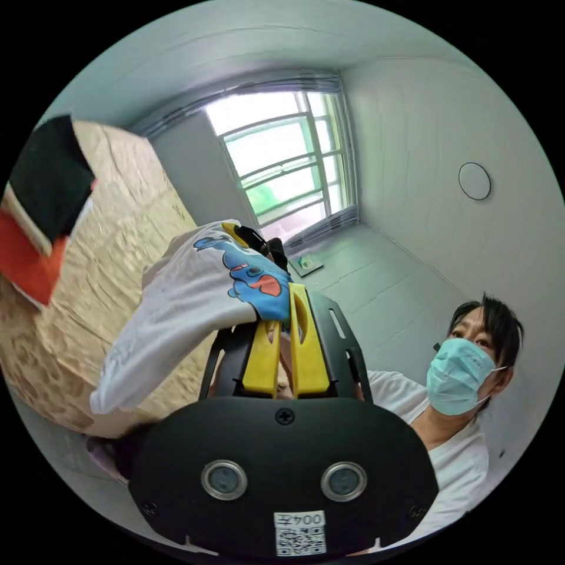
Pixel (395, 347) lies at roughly 124 in from the camera.
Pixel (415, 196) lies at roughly 125 in from the camera.
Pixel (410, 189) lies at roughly 126 in from the camera.
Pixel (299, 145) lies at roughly 145 in from the camera.
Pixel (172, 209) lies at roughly 68 in from the camera.
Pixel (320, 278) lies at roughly 193 in from the camera.
